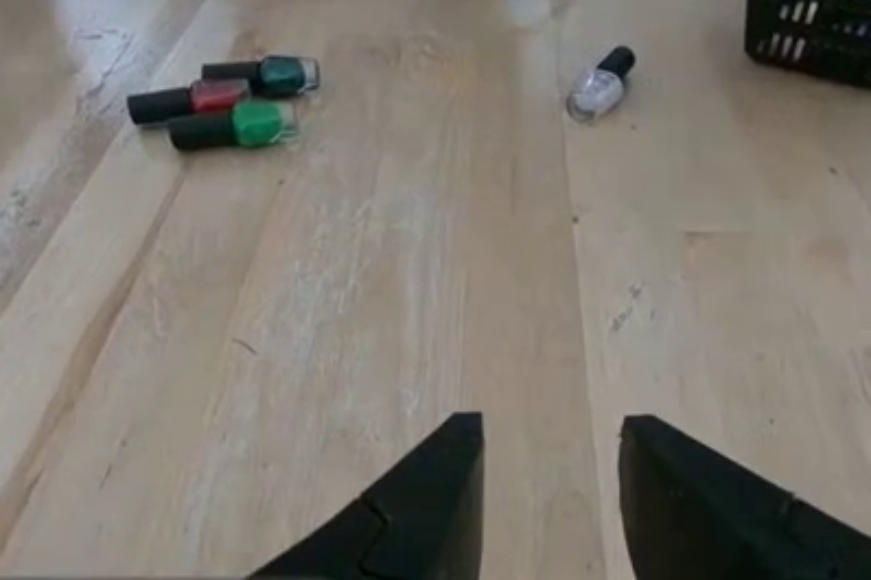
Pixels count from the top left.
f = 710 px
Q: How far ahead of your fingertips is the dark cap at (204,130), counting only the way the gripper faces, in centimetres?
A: Around 26.6 cm forward.
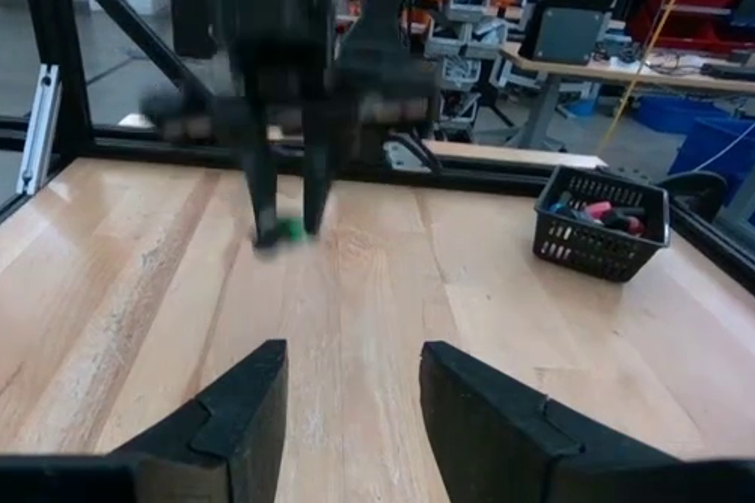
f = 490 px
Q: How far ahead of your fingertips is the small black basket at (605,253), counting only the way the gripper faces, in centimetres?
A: Around 32.5 cm forward.
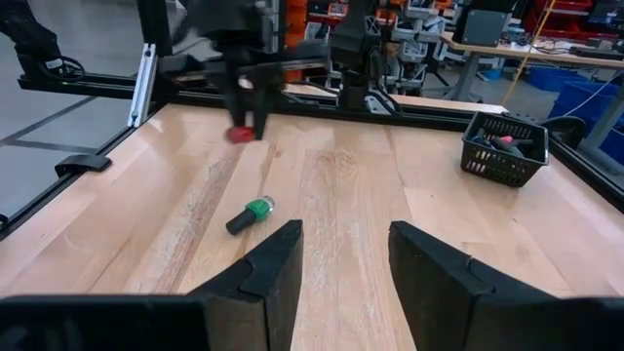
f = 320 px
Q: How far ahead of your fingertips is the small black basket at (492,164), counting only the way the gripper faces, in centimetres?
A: Around 33.4 cm forward.
